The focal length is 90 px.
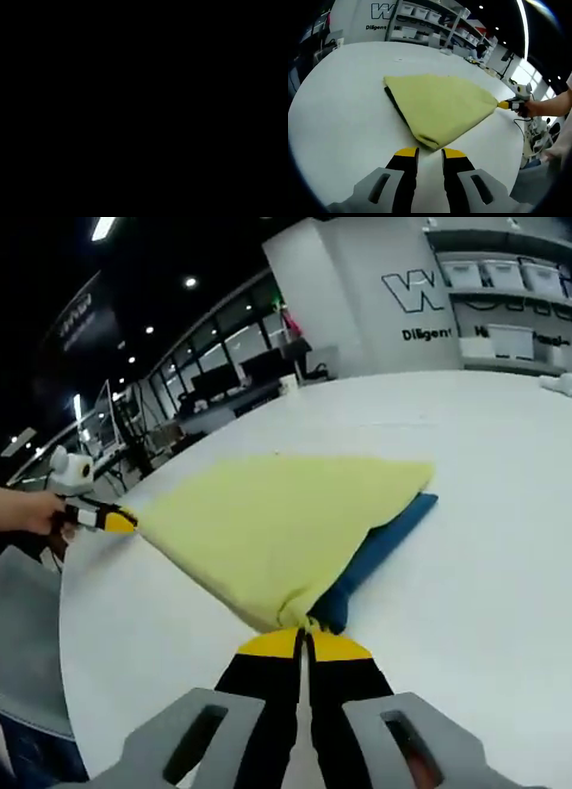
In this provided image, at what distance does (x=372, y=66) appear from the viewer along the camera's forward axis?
25.2cm

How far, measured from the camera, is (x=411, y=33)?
1.679 m

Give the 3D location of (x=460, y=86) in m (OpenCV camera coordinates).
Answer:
(0.098, -0.069, 0.317)

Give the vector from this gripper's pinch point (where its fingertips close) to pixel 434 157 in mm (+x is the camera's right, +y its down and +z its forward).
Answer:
(7, 26, 2)

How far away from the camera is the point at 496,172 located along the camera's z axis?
127mm

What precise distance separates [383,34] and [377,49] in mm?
2082

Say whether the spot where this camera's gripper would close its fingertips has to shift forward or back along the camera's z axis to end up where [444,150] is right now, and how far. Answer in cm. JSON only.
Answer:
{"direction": "back", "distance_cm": 2.6}

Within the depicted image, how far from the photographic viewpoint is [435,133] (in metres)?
0.139

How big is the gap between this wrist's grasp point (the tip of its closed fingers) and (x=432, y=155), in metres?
0.023

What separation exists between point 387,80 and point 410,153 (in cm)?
18.1

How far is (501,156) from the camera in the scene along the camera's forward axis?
160 mm

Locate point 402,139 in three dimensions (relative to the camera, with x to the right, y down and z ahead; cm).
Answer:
(-4.4, 5.0, 13.0)

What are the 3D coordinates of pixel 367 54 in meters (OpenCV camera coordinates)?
(-0.306, -0.245, 0.321)

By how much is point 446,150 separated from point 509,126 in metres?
0.340

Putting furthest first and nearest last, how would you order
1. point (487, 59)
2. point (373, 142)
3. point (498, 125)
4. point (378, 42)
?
point (487, 59) > point (378, 42) > point (498, 125) > point (373, 142)

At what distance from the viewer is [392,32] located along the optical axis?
1.317 metres

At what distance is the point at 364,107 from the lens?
0.142 metres

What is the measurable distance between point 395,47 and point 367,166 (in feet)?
2.206

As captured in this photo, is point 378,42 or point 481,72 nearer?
point 378,42

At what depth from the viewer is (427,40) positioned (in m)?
1.876

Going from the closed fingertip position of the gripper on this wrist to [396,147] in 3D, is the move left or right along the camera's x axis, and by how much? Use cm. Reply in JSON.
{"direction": "left", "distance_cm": 4.8}

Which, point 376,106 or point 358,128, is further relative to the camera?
point 376,106

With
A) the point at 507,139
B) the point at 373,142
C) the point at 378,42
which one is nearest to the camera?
the point at 373,142

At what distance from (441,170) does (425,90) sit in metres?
0.172

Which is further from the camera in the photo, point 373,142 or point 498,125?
point 498,125

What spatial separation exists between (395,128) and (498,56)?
5720 mm

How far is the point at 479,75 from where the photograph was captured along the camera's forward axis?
27.40 inches
